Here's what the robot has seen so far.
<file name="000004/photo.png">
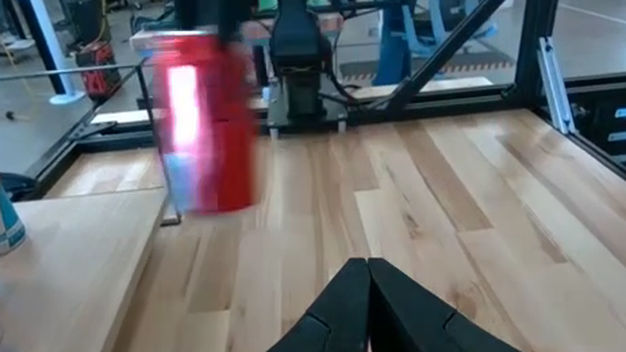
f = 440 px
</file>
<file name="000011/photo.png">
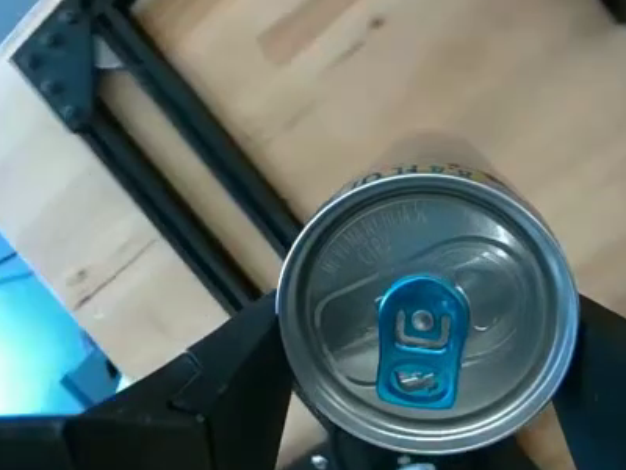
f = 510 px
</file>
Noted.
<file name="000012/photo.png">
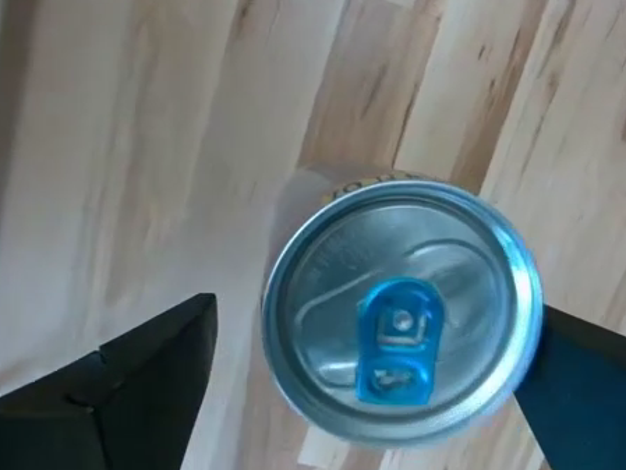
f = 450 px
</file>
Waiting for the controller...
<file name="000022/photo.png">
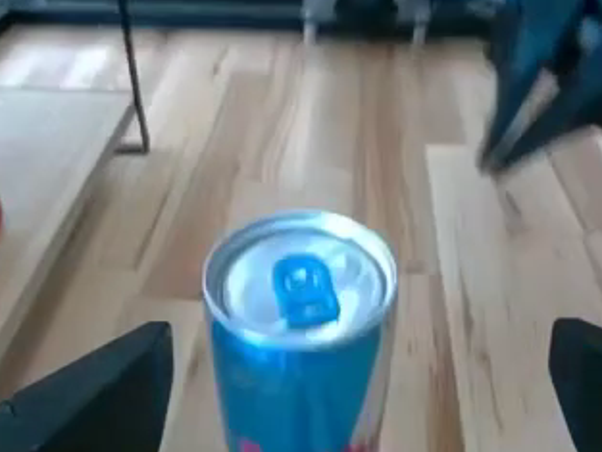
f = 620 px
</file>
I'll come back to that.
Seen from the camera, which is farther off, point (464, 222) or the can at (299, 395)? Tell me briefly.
I think point (464, 222).
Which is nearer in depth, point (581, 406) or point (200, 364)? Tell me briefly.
Closer: point (581, 406)
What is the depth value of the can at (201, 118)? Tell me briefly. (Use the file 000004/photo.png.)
It's 281 mm away.
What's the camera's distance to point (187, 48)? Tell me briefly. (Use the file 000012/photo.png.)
I'd estimate 189 mm.
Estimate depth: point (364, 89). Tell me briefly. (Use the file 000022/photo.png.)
Around 541 mm.
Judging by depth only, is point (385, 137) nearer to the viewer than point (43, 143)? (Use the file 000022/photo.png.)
No.
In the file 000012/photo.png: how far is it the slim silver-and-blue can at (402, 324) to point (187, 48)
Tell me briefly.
About 161 mm.
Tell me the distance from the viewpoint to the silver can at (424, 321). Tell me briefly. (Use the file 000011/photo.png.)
About 81 mm.
